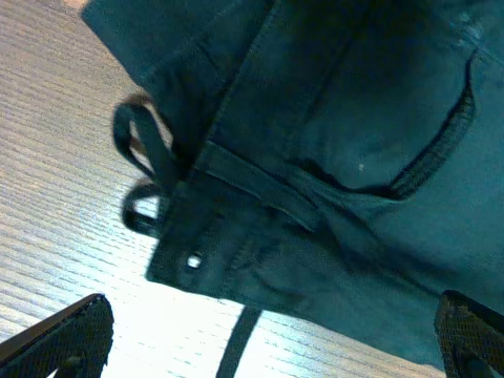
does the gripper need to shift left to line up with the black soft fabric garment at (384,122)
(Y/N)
N.

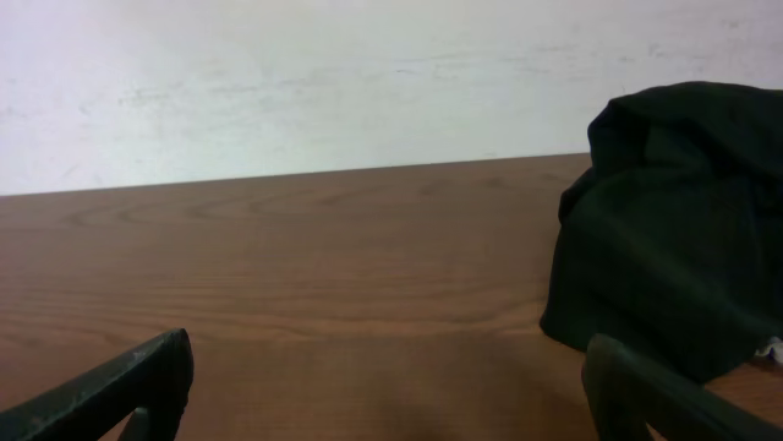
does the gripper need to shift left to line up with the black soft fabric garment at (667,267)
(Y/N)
N.

